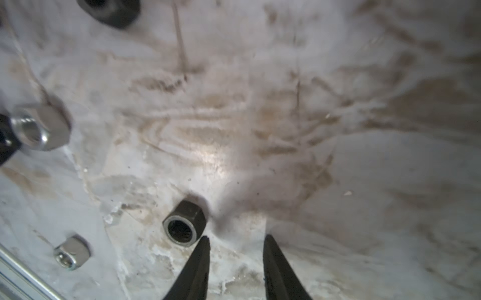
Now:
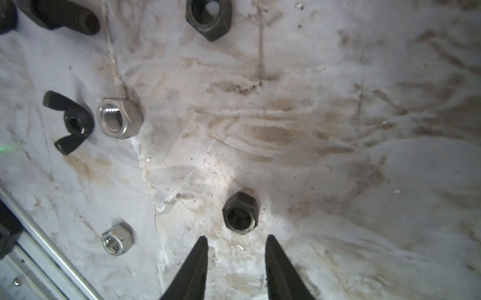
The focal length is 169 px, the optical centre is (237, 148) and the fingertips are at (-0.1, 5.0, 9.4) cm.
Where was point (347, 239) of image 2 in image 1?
[300, 245]
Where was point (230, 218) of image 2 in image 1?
[171, 231]
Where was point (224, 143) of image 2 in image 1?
[158, 148]
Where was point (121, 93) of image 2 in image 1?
[41, 97]
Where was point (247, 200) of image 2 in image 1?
[187, 211]
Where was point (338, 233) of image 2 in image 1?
[290, 239]
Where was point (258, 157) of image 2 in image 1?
[197, 162]
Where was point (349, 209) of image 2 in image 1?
[299, 214]
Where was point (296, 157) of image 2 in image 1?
[236, 161]
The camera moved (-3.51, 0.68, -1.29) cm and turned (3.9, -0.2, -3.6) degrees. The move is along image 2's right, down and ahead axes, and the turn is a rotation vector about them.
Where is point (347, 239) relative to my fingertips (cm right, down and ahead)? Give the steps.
In image 1: (300, 245)
Lens distortion: small
With the camera's turn undone = (300, 245) rotated by (-3.9, 0.2, 3.6) degrees = (297, 265)
Parallax in x = 297 - 347 = -50 px
Pixels from centre = 297 - 237 = 60 px
Depth = (focal length * move right - pixels from centre * move ahead) / parallax = (169 * (-3.51) - 60 * (-1.29)) / (-50) = (-593.19 - (-77.4)) / (-50) = -515.79 / (-50) = 10.3 cm
Right of the camera: about 6.7 cm
Down from the camera: about 5.2 cm
From the fingertips = (right, down, depth) - fingertips = (6.7, 5.2, 10.3) - (-0.1, 5.0, 9.4) = (6.8, 0.2, 0.9) cm
Between the fingers? no
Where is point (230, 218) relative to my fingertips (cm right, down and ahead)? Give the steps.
In image 1: (171, 231)
Lens distortion: small
With the camera's turn undone = (171, 231) rotated by (-3.9, 0.2, 3.6) degrees = (164, 241)
Parallax in x = 164 - 230 = -66 px
Pixels from centre = 164 - 237 = -73 px
Depth = (focal length * move right - pixels from centre * move ahead) / parallax = (169 * (-3.51) - (-73) * (-1.29)) / (-66) = (-593.19 - 94.17) / (-66) = -687.36 / (-66) = 10.4 cm
Right of the camera: about -0.4 cm
Down from the camera: about 4.0 cm
From the fingertips = (right, down, depth) - fingertips = (-0.4, 4.0, 10.4) - (-0.1, 5.0, 9.4) = (-0.3, -1.0, 1.0) cm
Between the fingers? maybe
